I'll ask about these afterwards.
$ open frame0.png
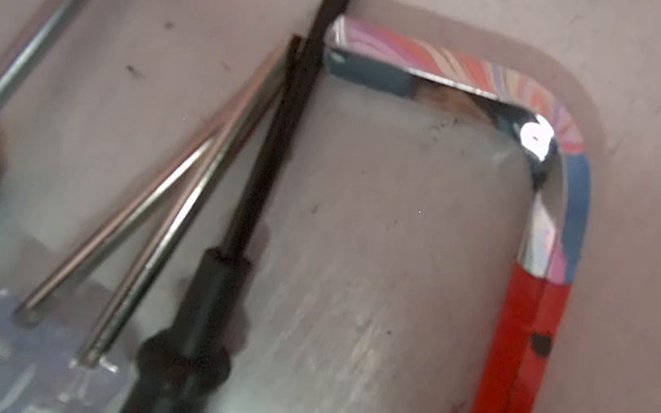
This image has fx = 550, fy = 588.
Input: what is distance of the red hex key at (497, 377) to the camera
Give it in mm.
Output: about 95mm
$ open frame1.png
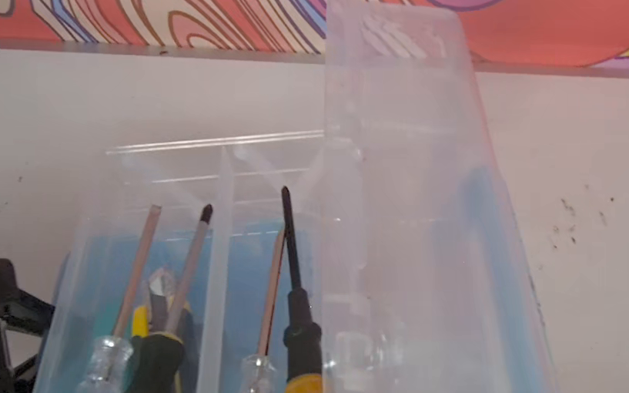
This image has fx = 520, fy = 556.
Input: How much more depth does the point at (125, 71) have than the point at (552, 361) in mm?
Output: about 231mm
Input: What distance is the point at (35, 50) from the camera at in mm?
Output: about 618mm
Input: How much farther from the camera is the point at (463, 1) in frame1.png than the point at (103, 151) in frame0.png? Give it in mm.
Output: 398mm
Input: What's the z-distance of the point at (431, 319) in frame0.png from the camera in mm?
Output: about 105mm
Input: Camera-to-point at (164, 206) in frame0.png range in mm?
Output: about 118mm
